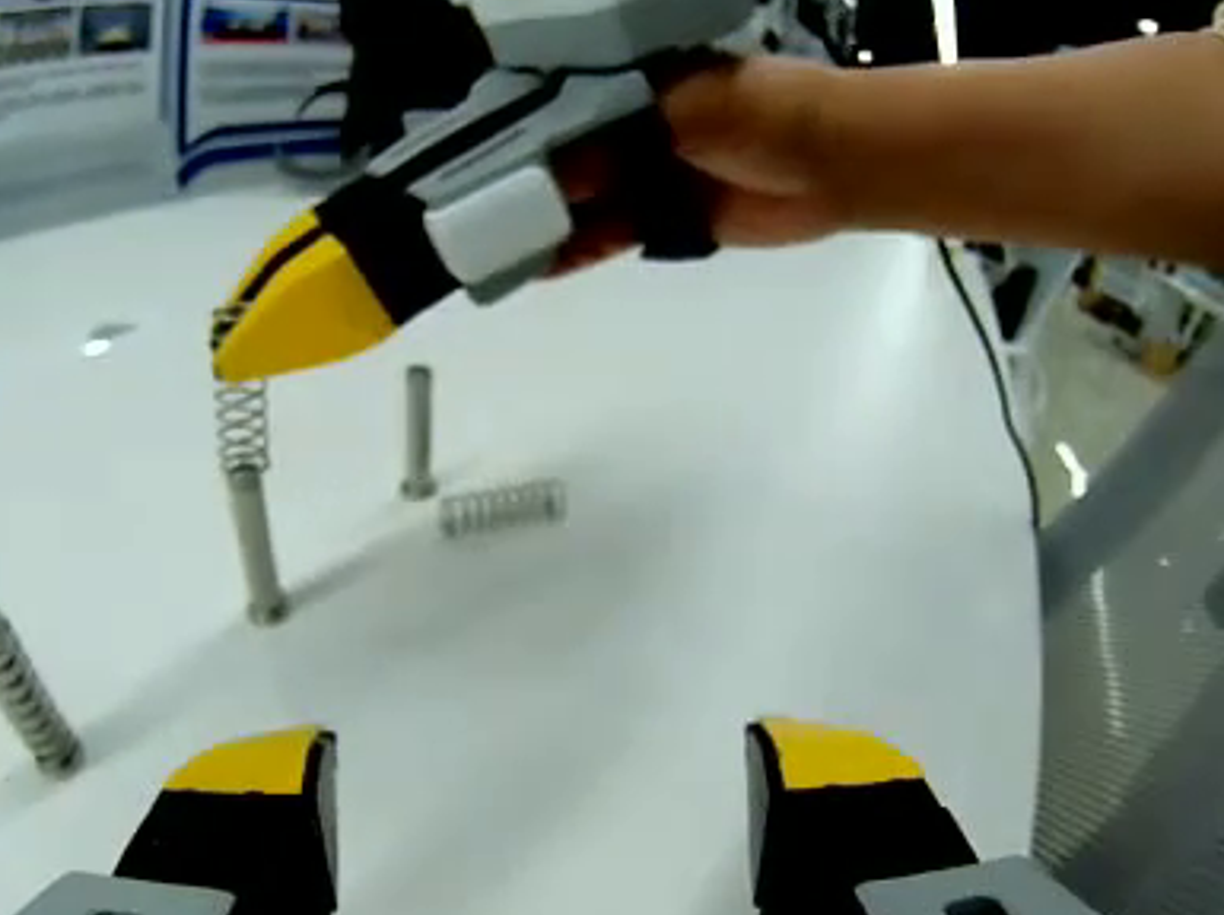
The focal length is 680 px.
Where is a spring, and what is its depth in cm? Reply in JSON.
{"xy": [494, 509], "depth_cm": 27.5}
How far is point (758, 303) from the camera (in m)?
0.641
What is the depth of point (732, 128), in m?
0.169
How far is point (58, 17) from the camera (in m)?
1.390
